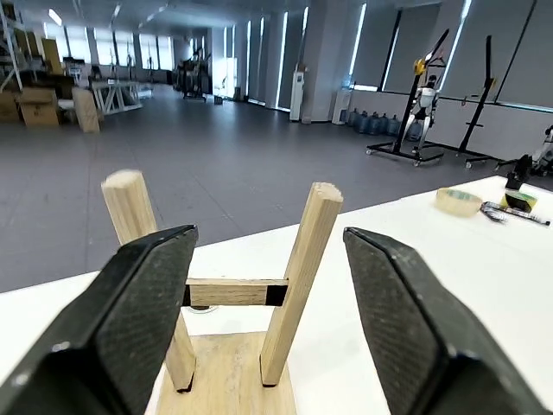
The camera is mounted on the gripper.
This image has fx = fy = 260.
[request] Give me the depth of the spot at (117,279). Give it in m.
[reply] The spot at (117,279) sits about 0.060 m away.
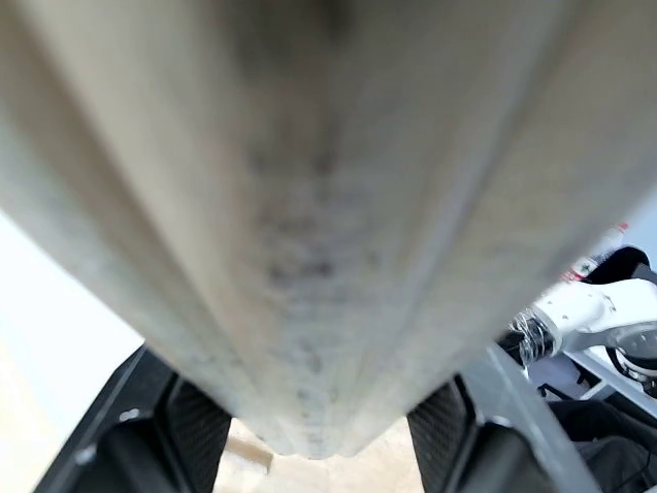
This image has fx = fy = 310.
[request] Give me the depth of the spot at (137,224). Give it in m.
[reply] The spot at (137,224) sits about 0.036 m away.
